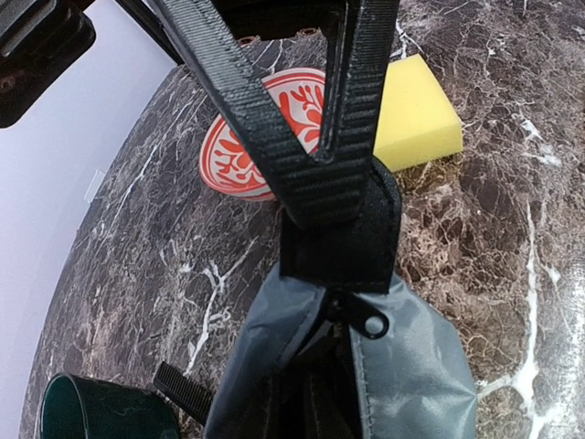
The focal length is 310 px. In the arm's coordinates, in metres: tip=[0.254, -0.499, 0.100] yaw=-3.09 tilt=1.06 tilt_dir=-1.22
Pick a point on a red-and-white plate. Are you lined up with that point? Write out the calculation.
Red-and-white plate: pixel (228, 169)
Going straight down, the gripper lands at: (292, 387)
Gap right in the image ≈ -0.076 m
Gap up in the image ≈ 0.159 m
Image right, in the arm's axes = (cos(yaw), sin(yaw)) = (cos(-3.09), sin(-3.09)) = (-0.999, -0.052)
Image up, in the arm's axes = (-sin(yaw), cos(yaw)) = (0.052, -0.999)
Move = gap right × image right + gap up × image up = -0.076 × (-0.999, -0.052) + 0.159 × (0.052, -0.999) = (0.084, -0.155) m
Goal = tip + move = (0.254, -0.499) + (0.084, -0.155) = (0.338, -0.654) m
Distance to move = √(0.084² + (-0.155)²) = 0.176 m
Lined up (within 0.02 m)? 0.176 ≥ 0.02, so no
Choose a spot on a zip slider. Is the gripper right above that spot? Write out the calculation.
Zip slider: pixel (345, 308)
Going straight down, the gripper lands at: (292, 387)
Gap right in the image ≈ 0.024 m
Gap up in the image ≈ 0.020 m
Image right, in the arm's axes = (cos(yaw), sin(yaw)) = (cos(-3.09), sin(-3.09)) = (-0.999, -0.052)
Image up, in the arm's axes = (-sin(yaw), cos(yaw)) = (0.052, -0.999)
Move = gap right × image right + gap up × image up = 0.024 × (-0.999, -0.052) + 0.020 × (0.052, -0.999) = (-0.023, -0.021) m
Goal = tip + move = (0.254, -0.499) + (-0.023, -0.021) = (0.231, -0.520) m
Distance to move = √((-0.023)² + (-0.021)²) = 0.031 m
Lined up (within 0.02 m)? 0.031 ≥ 0.02, so no
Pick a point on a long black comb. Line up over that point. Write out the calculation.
Long black comb: pixel (187, 395)
Going straight down, the gripper lands at: (292, 387)
Gap right in the image ≈ -0.134 m
Gap up in the image ≈ -0.004 m
Image right, in the arm's axes = (cos(yaw), sin(yaw)) = (cos(-3.09), sin(-3.09)) = (-0.999, -0.052)
Image up, in the arm's axes = (-sin(yaw), cos(yaw)) = (0.052, -0.999)
Move = gap right × image right + gap up × image up = -0.134 × (-0.999, -0.052) + (-0.004) × (0.052, -0.999) = (0.134, 0.011) m
Goal = tip + move = (0.254, -0.499) + (0.134, 0.011) = (0.388, -0.488) m
Distance to move = √(0.134² + 0.011²) = 0.134 m
Lined up before the move (within 0.02 m)? 0.134 ≥ 0.02, so no
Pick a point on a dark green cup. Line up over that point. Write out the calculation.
Dark green cup: pixel (82, 407)
Going straight down, the gripper lands at: (292, 387)
Gap right in the image ≈ -0.142 m
Gap up in the image ≈ -0.023 m
Image right, in the arm's axes = (cos(yaw), sin(yaw)) = (cos(-3.09), sin(-3.09)) = (-0.999, -0.052)
Image up, in the arm's axes = (-sin(yaw), cos(yaw)) = (0.052, -0.999)
Move = gap right × image right + gap up × image up = -0.142 × (-0.999, -0.052) + (-0.023) × (0.052, -0.999) = (0.141, 0.030) m
Goal = tip + move = (0.254, -0.499) + (0.141, 0.030) = (0.395, -0.469) m
Distance to move = √(0.141² + 0.030²) = 0.144 m
Lined up before the move (within 0.02 m)? 0.144 ≥ 0.02, so no
